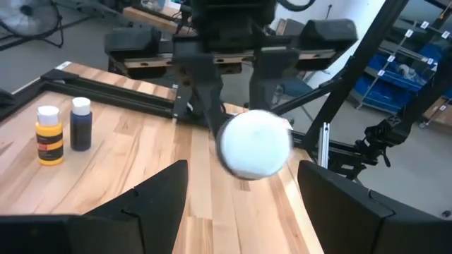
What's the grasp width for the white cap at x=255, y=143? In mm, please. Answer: Just about 27 millimeters.
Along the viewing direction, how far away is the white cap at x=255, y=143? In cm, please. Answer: Estimated at 8.7 centimeters.
